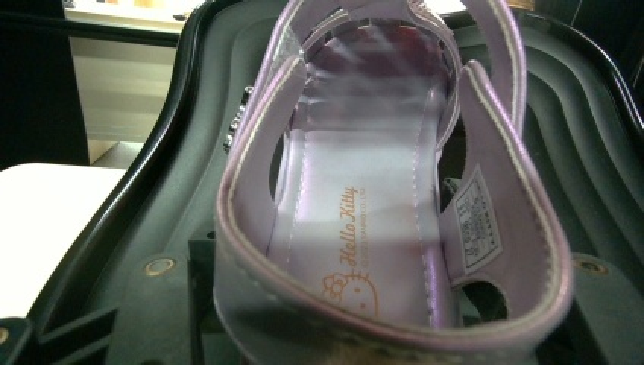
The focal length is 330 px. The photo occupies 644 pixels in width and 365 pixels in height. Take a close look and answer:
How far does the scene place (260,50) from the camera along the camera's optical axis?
0.697 ft

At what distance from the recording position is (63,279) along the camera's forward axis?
4.36 inches

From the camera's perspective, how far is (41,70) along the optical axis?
97.0 centimetres

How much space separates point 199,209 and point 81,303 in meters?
0.05

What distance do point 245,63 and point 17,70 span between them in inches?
44.72

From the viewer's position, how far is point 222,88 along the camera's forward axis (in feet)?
0.62

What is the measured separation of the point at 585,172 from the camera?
0.580ft

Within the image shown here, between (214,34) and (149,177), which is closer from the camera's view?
(149,177)

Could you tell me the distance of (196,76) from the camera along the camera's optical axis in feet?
0.61

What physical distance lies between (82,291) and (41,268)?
21.7cm

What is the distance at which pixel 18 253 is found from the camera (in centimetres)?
28.2

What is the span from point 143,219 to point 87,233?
2.0 cm

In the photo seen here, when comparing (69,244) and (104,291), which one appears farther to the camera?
(69,244)

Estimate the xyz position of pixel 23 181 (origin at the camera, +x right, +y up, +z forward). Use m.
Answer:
(-0.340, 0.001, 0.372)

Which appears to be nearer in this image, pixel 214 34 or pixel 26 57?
pixel 214 34

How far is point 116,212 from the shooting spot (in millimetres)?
129

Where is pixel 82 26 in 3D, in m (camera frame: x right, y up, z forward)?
(-0.691, 0.450, 0.943)

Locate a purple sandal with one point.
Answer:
(380, 221)
